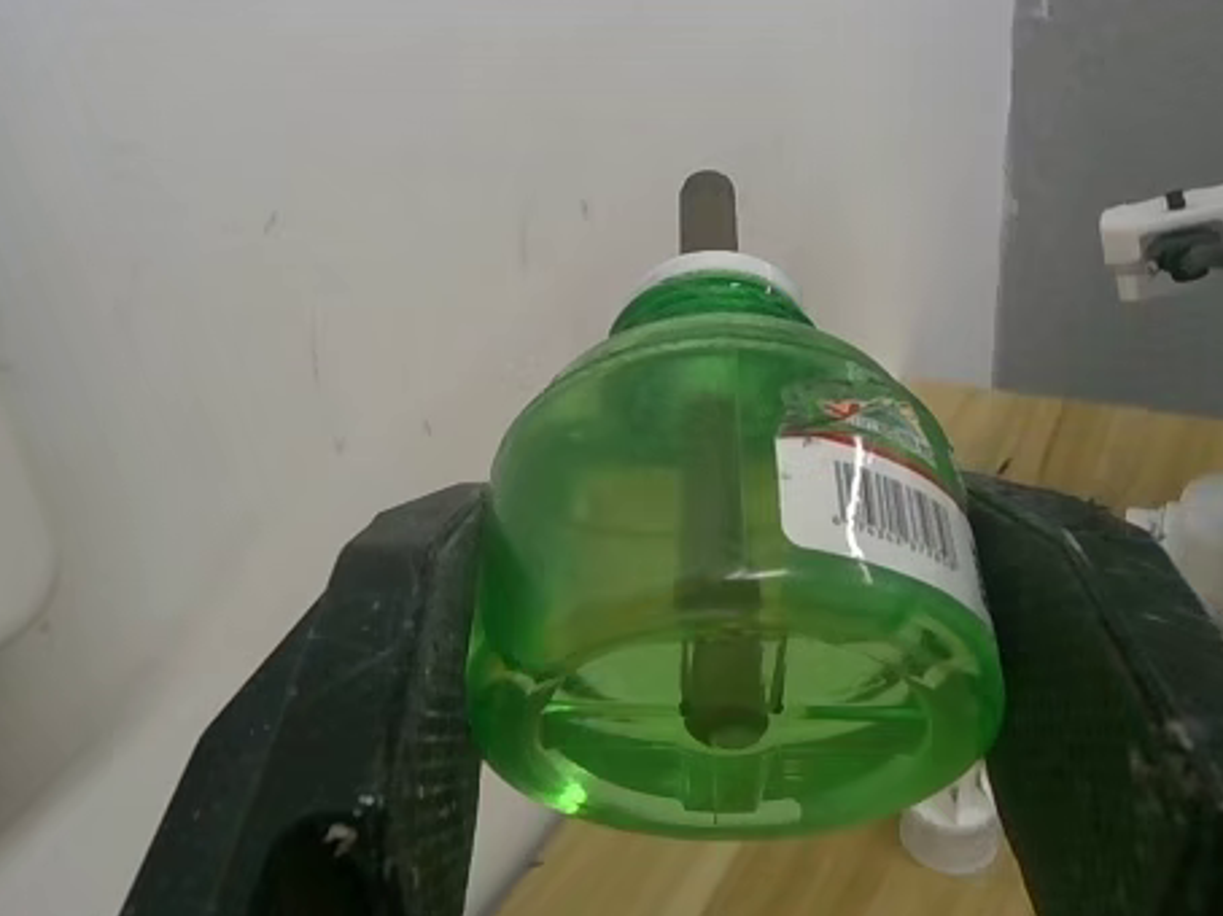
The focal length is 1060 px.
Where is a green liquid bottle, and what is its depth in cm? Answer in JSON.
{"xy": [734, 602], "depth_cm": 7.1}
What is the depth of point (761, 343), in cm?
9.2
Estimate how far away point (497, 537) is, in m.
0.087
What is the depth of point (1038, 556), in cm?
7.8
